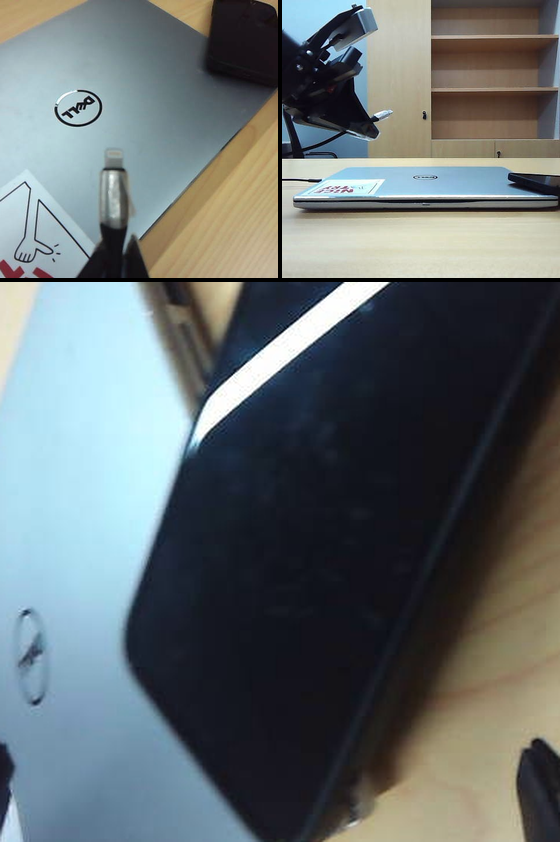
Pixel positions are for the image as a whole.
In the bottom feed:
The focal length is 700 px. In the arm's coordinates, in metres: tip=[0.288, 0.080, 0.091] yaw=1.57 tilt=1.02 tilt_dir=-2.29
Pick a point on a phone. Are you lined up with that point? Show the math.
Phone: pixel (371, 466)
Spot straight below the gripper: (533, 702)
Gap right in the image ≈ -0.018 m
Gap up in the image ≈ 0.044 m
Image right, in the arm's axes = (cos(yaw), sin(yaw)) = (cos(1.57), sin(1.57)) = (0.001, 1.000)
Image up, in the arm's axes = (-sin(yaw), cos(yaw)) = (-1.000, 0.001)
Move = gap right * image right + gap up * image up = -0.018 * (0.001, 1.000) + 0.044 * (-1.000, 0.001) = (-0.044, -0.018) m
Goal = tip + move = (0.288, 0.080) + (-0.044, -0.018) = (0.244, 0.062) m
Distance to move = sqrt((-0.044)^2 + (-0.018)^2) = 0.048 m
Lined up (within 0.02 m)? 0.048 >= 0.02, so no
